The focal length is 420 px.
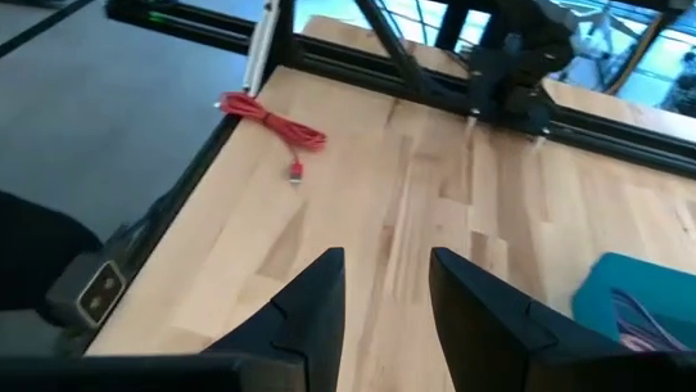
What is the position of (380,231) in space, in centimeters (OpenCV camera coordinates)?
(3.7, 4.0, 46.4)

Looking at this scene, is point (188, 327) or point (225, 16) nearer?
point (188, 327)

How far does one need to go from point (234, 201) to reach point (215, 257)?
0.074 metres

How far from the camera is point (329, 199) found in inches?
19.03

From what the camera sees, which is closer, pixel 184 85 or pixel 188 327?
pixel 188 327

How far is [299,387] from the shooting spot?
2.15 inches

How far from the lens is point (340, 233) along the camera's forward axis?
45.4 cm

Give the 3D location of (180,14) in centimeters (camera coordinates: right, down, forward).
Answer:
(-27.0, -29.2, 66.9)

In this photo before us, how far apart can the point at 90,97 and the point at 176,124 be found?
0.393m

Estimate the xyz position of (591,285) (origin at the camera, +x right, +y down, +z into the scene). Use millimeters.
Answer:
(246, 91, 415)

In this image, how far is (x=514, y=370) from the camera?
0.204ft

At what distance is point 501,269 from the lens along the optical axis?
0.457 m

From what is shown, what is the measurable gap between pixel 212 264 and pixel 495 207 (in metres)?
0.337

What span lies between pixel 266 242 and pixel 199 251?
0.215 feet

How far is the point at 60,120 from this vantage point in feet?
5.333

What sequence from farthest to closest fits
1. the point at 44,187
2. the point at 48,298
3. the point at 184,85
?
the point at 184,85
the point at 44,187
the point at 48,298

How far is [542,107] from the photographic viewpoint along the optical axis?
0.623 metres

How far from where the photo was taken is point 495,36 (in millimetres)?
895

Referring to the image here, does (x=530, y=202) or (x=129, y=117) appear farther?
(x=129, y=117)

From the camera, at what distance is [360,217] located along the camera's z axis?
47.3 centimetres

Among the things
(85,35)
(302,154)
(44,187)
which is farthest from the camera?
(85,35)

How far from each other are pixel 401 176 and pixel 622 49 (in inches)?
117.36

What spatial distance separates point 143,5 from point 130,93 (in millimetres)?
1315
